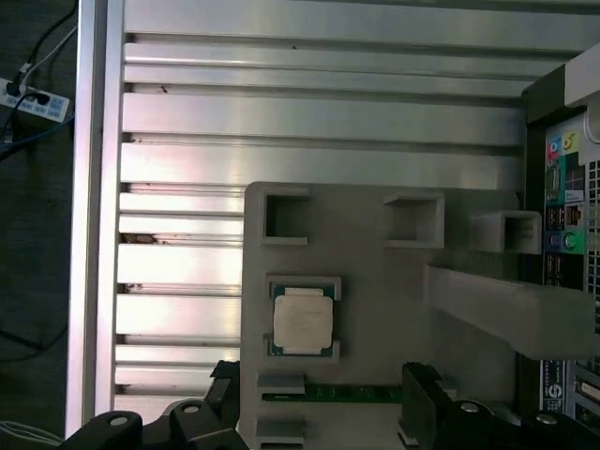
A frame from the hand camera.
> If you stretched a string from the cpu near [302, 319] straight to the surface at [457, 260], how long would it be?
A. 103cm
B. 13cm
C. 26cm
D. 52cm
B. 13cm
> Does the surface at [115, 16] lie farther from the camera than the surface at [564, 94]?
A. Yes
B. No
A. Yes
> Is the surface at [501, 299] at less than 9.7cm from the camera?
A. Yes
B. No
B. No
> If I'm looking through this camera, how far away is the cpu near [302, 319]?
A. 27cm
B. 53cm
A. 27cm
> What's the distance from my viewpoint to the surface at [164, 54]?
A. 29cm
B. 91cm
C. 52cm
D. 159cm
A. 29cm
